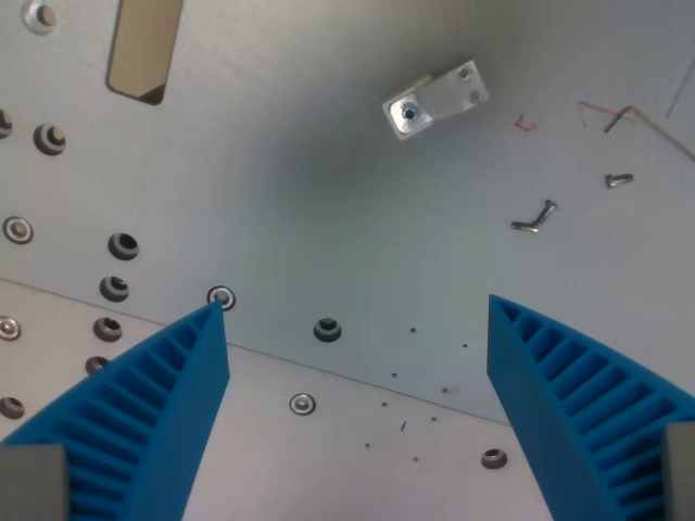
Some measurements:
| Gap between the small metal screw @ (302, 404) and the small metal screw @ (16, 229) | 18.8 cm |
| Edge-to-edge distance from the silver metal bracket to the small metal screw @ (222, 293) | 14.1 cm |
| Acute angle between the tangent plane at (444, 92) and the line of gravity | 68° |
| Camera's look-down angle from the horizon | 67° |
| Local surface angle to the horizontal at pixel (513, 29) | 0° |
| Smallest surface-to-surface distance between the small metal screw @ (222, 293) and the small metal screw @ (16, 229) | 10.7 cm |
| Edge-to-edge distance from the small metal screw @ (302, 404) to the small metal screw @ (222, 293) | 7.6 cm |
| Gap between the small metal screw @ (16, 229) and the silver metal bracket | 21.8 cm |
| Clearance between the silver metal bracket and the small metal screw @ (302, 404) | 18.4 cm |
